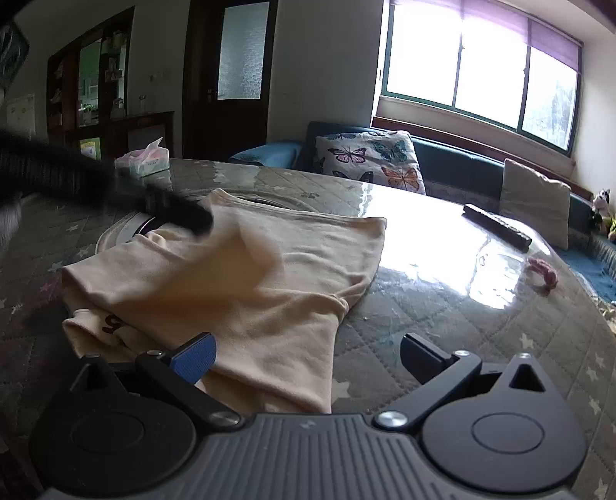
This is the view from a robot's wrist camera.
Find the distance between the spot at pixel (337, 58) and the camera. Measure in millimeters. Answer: 1630 millimeters
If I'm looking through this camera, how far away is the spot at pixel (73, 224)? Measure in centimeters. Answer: 34.6 centimeters
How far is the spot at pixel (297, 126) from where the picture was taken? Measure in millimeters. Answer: 1966 millimeters
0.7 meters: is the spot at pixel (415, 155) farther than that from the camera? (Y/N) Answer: Y
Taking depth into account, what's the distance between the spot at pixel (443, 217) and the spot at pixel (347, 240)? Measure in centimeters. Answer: 25.8 centimeters
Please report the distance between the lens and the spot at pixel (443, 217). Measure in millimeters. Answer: 495 millimeters
